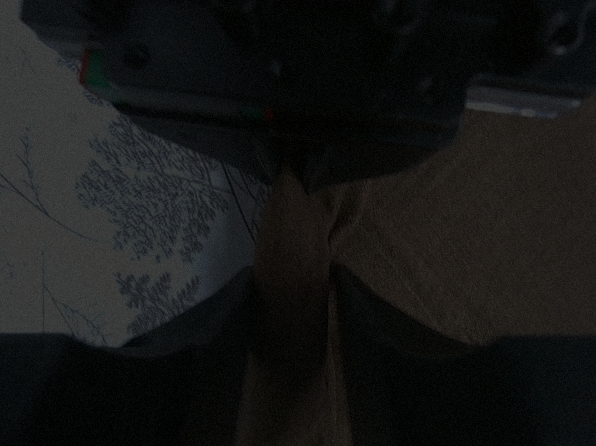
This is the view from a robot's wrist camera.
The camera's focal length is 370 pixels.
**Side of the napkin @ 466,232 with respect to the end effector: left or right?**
Right

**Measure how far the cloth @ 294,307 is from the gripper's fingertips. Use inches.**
0.8 inches

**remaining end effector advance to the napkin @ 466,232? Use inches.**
0.9 inches

